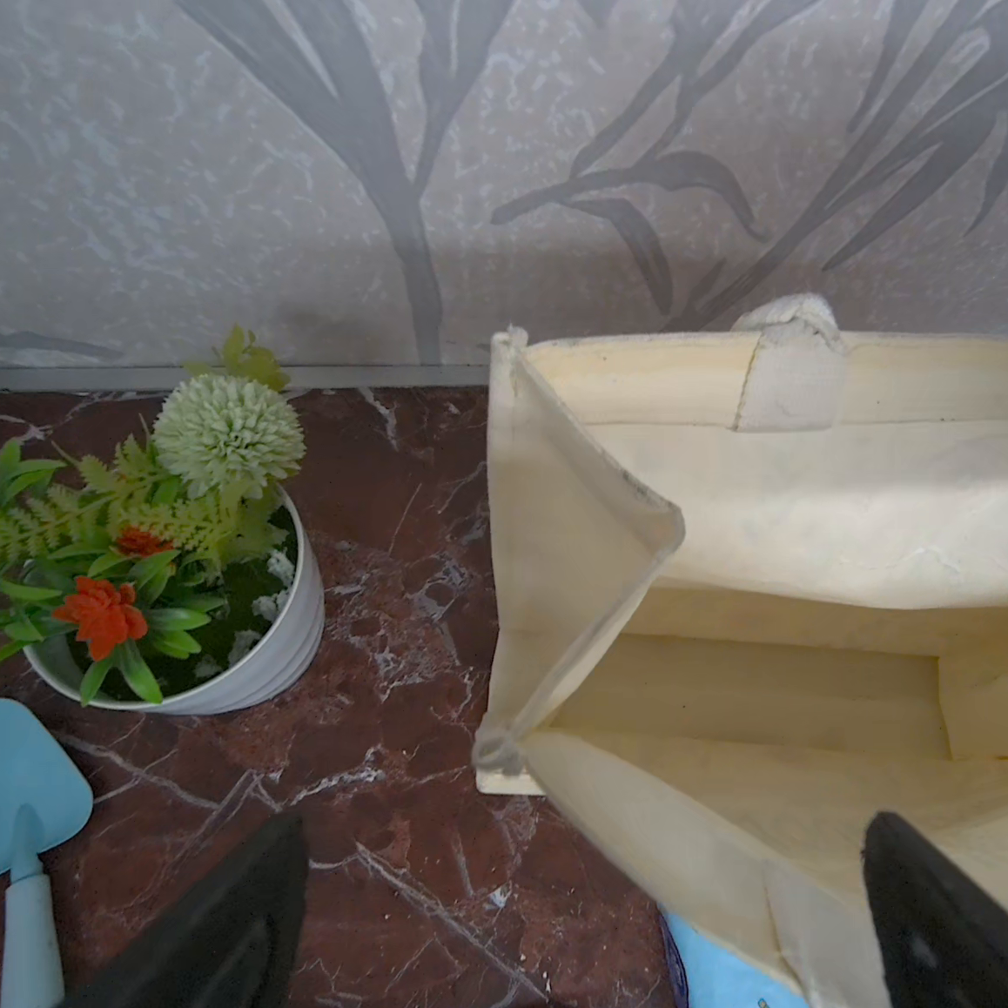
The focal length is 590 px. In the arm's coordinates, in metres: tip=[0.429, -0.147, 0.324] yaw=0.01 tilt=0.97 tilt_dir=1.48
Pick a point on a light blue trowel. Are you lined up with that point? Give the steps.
Light blue trowel: pixel (8, 810)
Spot straight below the gripper: (520, 851)
Offset right in the image ≈ -0.290 m
Offset up in the image ≈ 0.020 m
Image right, in the arm's axes = (cos(yaw), sin(yaw)) = (cos(0.01), sin(0.01)) = (1.000, 0.010)
Image up, in the arm's axes = (-sin(yaw), cos(yaw)) = (-0.010, 1.000)
Move = offset right × image right + offset up × image up = -0.290 × (1.000, 0.010) + 0.020 × (-0.010, 1.000) = (-0.290, 0.017) m
New position = tip + move = (0.429, -0.147) + (-0.290, 0.017) = (0.139, -0.130) m
Length of the move = √((-0.290)² + 0.017²) = 0.290 m
Lined up (within 0.02 m)? 0.290 ≥ 0.02, so no
